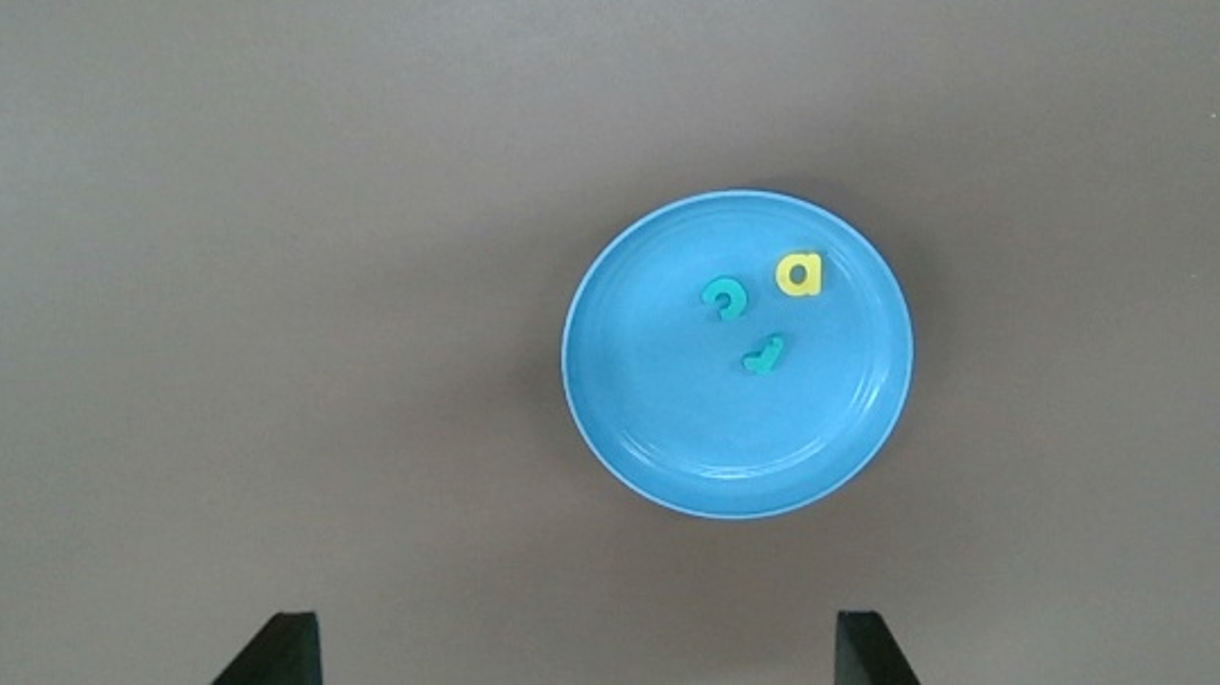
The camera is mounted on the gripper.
Side to side, the width of the blue plate is about 19.6 centimetres.
